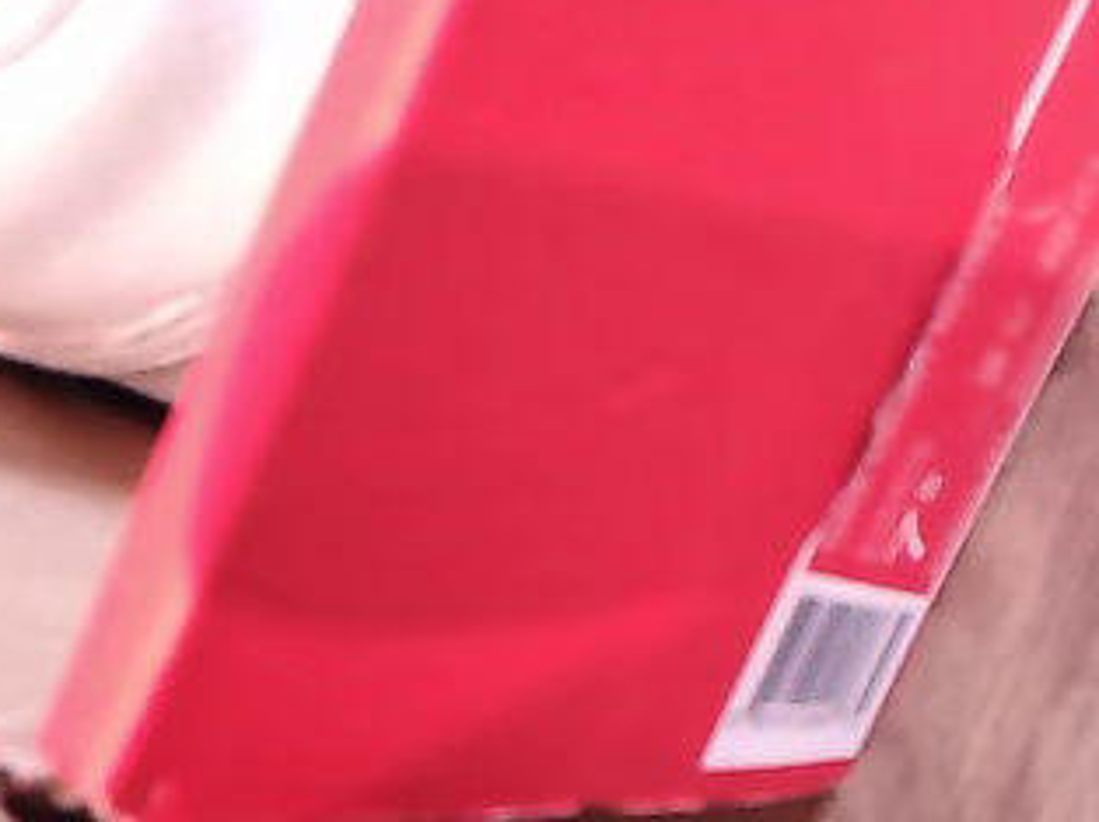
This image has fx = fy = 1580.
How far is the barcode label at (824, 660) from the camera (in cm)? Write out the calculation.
Actual size ~ 1.9 cm
Opposite edges: (778, 764), (859, 582)
Apparent size = sqrt((859 - 778)**2 + (764 - 582)**2) = 199 px
Distance from the camera = focal length * actual size / apparent size = 1580 * 1.9 / 199 = 15.1 cm
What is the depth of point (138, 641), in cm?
7.6
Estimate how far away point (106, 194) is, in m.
0.119
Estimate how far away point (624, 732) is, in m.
0.116
